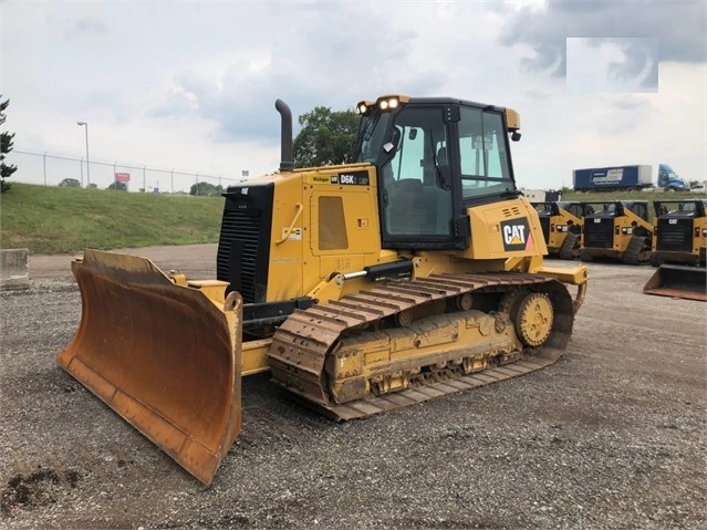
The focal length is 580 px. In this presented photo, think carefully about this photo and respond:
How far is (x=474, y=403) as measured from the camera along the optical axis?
545cm

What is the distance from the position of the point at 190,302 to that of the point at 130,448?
120 centimetres

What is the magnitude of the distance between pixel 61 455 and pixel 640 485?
159 inches

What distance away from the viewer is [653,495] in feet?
12.3

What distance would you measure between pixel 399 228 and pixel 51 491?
13.1ft

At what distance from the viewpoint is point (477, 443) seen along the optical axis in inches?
178

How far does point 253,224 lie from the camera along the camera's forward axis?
5676 millimetres

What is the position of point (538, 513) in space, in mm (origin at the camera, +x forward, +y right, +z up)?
(3475, 1102, -1485)

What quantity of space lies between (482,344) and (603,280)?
34.6 ft

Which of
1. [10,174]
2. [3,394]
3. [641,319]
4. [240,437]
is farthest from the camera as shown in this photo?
[10,174]

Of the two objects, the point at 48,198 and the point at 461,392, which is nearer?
the point at 461,392

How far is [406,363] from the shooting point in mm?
5516

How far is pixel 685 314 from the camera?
33.9ft

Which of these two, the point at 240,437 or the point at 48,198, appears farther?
the point at 48,198

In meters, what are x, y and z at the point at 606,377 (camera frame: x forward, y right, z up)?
(6.35, 2.76, -1.23)

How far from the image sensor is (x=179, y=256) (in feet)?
69.2

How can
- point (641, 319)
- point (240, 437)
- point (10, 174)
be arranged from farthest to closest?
point (10, 174) > point (641, 319) > point (240, 437)

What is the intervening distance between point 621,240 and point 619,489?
17.5 meters

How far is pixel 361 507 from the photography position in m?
3.55

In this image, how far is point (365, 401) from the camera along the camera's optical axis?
5.24 m

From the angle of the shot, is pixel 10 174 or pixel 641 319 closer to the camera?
pixel 641 319

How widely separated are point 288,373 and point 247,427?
0.56m

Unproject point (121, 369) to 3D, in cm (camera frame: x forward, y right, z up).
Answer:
(552, -220, -99)
